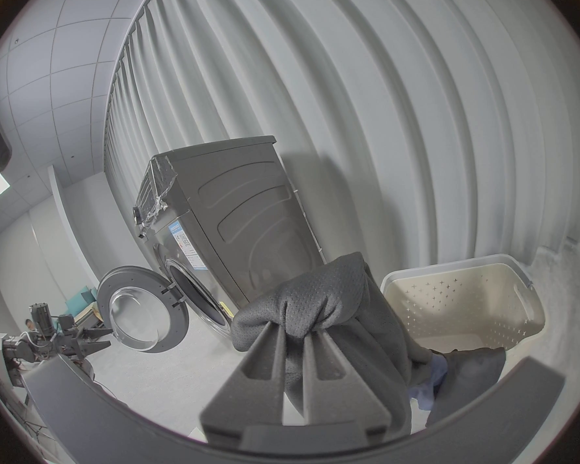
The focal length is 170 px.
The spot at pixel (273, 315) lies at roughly 8.0 cm from the camera.
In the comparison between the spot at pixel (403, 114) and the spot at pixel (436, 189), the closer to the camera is the spot at pixel (403, 114).
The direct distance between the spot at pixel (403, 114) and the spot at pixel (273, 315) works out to 66.4 cm.
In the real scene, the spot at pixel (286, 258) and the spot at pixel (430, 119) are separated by 68.2 cm, point to point.
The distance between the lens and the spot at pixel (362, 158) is 59.9 cm.
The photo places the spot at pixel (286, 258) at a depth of 50.0 cm.
